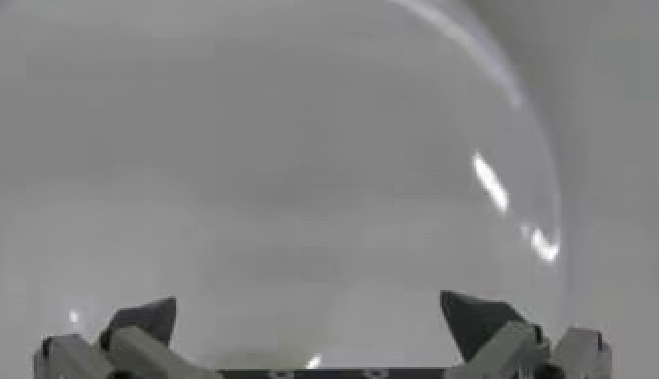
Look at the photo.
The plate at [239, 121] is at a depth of 31.1 centimetres.
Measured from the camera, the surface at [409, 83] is 32.3 centimetres away.
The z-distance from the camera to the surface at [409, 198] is 33.4 centimetres.
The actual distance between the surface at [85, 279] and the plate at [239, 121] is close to 10.5 centimetres.
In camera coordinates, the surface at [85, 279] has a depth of 30.3 centimetres.
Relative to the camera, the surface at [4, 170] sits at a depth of 28.3 centimetres.
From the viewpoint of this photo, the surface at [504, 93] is 32.0 centimetres away.
